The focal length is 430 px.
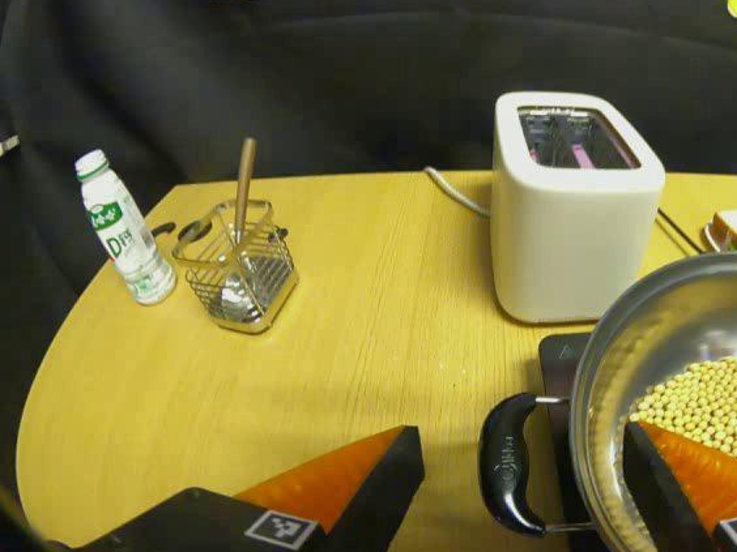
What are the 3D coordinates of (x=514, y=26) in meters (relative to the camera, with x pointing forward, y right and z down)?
(0.515, 0.186, -0.433)

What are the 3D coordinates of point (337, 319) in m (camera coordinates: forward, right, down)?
(0.435, -0.033, 0.049)

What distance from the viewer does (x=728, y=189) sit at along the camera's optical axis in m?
0.428

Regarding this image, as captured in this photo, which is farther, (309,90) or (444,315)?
(309,90)

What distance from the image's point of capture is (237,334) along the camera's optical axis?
0.442 meters

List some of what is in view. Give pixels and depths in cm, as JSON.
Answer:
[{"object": "white toaster", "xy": [575, 209], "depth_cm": 26.8}]

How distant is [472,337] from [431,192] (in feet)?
0.918

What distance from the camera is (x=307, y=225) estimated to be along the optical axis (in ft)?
1.881

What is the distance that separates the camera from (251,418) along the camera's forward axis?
36.2 cm

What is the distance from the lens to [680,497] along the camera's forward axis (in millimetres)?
74

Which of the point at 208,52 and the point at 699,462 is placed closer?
the point at 699,462

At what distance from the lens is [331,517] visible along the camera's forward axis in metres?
0.095

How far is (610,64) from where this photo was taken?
0.519 meters

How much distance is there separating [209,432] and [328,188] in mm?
433

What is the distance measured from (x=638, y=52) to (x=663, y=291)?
584mm

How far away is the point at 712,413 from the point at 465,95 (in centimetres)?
61.9

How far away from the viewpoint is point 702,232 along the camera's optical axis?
38.2cm

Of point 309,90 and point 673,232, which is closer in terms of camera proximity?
point 673,232
